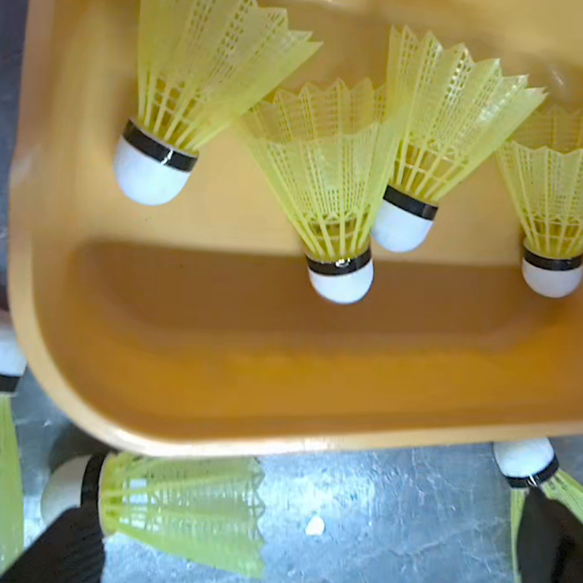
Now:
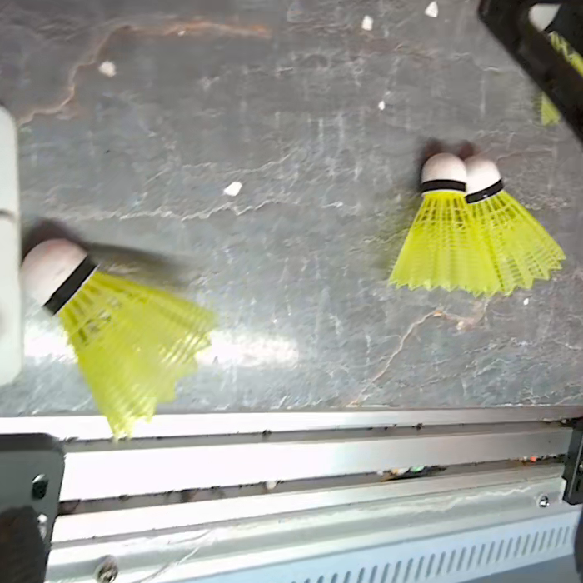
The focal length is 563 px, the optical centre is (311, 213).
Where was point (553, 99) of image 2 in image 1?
moved
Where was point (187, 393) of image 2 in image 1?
out of view
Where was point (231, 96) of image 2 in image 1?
out of view
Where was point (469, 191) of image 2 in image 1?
out of view
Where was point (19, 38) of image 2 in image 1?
out of view
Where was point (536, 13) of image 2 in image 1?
moved
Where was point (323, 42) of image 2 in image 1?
out of view
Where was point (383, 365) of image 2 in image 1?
out of view
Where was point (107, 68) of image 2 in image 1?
out of view
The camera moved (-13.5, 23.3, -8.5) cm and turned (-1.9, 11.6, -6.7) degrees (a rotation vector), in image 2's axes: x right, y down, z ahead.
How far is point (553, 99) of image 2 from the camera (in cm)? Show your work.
Same point in image 1: it moved, so can't triangulate
Estimated depth ≈ 15.7 cm
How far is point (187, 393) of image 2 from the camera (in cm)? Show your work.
Same point in image 1: out of view, so can't triangulate
Estimated depth ≈ 29.3 cm
